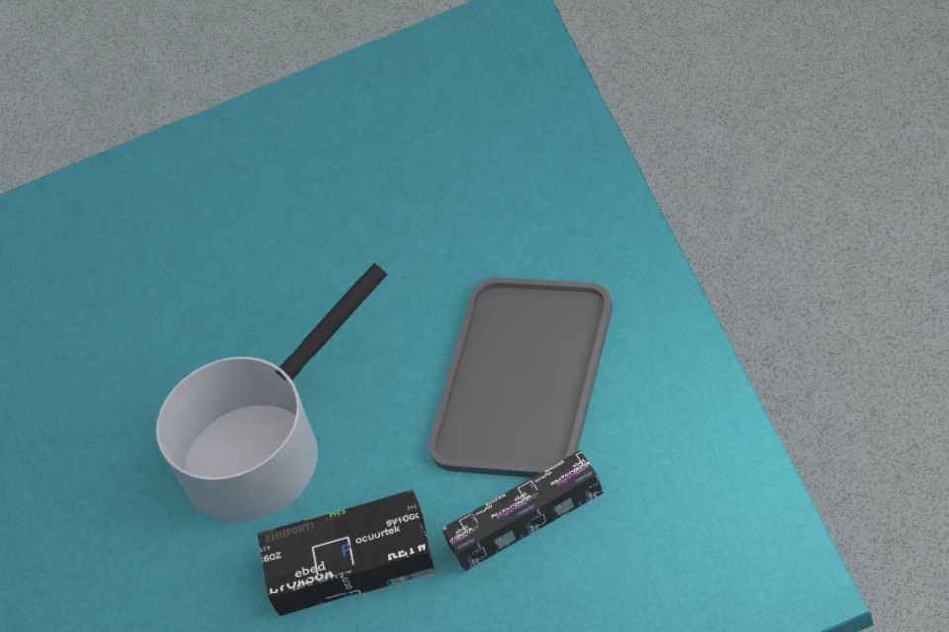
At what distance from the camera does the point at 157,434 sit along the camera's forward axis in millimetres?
3350

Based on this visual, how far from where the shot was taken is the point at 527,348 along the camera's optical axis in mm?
3424

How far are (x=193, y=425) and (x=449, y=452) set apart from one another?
314mm

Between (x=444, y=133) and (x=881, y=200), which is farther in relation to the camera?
(x=881, y=200)

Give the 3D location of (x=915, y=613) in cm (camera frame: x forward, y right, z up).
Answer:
(389.1, 59.0, -39.9)

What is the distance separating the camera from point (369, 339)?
11.443 feet

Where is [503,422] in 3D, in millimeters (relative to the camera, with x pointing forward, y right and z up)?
(3368, 34, -123)

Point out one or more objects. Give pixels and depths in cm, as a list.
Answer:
- box (522, 511): 324.4 cm
- pot (249, 426): 344.4 cm

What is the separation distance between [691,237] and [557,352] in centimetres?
98.3

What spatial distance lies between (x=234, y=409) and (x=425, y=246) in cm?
31.3

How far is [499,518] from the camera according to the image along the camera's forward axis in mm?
3244

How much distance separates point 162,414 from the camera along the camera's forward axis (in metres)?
3.369

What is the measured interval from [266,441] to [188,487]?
0.126m

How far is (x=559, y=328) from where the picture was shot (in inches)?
135.10

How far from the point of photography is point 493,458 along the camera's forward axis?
10.959 ft

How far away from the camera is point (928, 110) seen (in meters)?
4.400

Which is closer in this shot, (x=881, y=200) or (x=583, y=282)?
(x=583, y=282)

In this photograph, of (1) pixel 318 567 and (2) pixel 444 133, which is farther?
(2) pixel 444 133
